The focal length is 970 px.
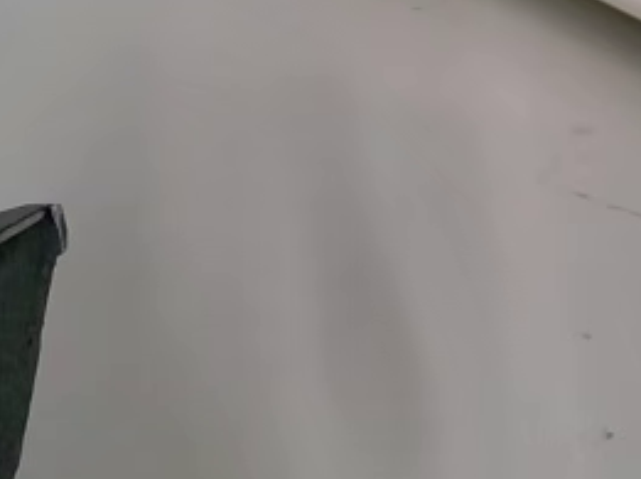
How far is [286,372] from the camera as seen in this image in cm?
20.8

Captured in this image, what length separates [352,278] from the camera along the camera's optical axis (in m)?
0.226

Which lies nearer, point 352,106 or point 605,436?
point 605,436

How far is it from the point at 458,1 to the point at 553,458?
166mm

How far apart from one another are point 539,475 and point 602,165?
0.304 ft

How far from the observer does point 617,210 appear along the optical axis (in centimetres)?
23.4

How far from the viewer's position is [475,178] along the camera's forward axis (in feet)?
0.811

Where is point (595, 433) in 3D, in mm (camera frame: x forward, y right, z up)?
(192, 54, -38)

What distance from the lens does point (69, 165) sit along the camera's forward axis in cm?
26.0

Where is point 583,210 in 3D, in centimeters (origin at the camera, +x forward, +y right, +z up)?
(23.6, 6.5, 0.7)

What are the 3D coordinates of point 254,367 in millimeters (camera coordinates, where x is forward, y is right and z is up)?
(209, -14, -27)

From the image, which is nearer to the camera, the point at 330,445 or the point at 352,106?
the point at 330,445

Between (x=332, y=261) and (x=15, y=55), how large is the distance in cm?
13.1

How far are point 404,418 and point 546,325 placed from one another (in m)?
0.040

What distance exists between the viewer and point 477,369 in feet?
0.673

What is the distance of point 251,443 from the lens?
19.6cm

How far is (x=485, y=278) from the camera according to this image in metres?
0.223

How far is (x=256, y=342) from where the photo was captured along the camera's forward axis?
214mm

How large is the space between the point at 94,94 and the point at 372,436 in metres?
0.140

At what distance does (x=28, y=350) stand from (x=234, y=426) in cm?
11.0
